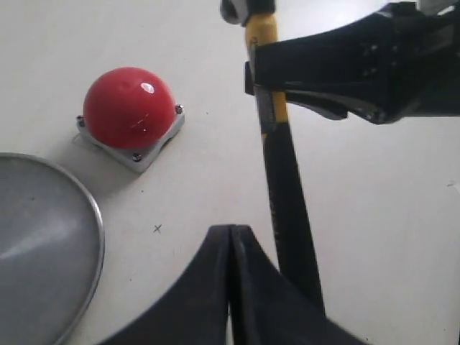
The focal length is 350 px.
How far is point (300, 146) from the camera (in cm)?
42.3
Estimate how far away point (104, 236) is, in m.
0.331
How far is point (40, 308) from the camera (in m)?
0.309
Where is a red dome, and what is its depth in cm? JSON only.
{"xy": [128, 107], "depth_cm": 33.3}
